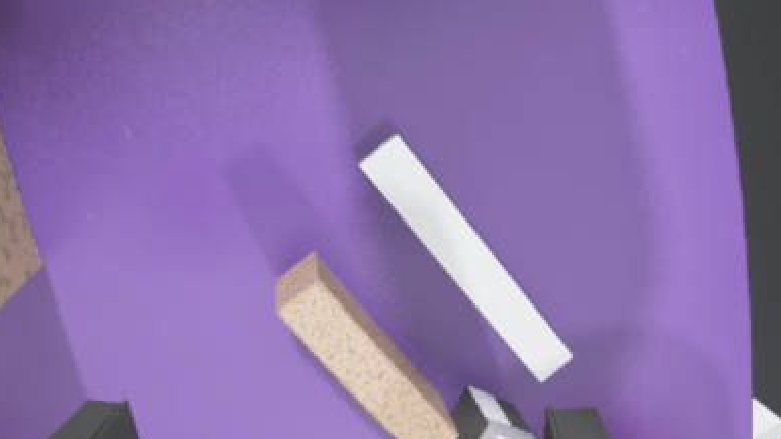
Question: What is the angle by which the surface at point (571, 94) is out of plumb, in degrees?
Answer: 90°.

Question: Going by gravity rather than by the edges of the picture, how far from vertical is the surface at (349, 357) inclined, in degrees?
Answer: 90°.

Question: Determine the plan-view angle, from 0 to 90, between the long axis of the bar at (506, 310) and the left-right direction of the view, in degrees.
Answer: 52°.

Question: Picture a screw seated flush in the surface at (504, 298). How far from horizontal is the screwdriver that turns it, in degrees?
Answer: 90°.

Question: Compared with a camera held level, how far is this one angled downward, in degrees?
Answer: 73°.

